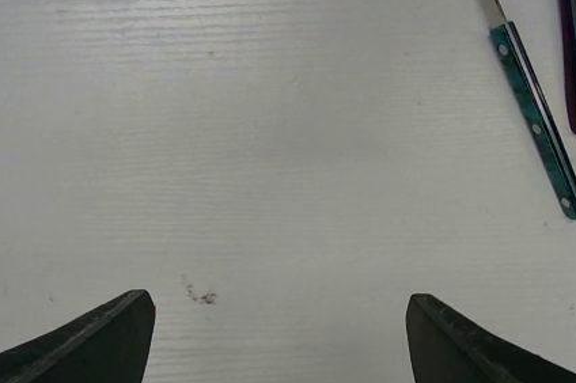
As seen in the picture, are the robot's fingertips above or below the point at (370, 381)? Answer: above
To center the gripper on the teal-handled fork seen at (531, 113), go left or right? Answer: right
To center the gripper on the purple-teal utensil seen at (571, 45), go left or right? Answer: right
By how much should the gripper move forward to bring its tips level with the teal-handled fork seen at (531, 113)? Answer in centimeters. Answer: 15.5 cm
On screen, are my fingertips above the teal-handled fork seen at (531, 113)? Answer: no
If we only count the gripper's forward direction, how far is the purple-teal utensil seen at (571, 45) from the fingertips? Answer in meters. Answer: 0.181 m
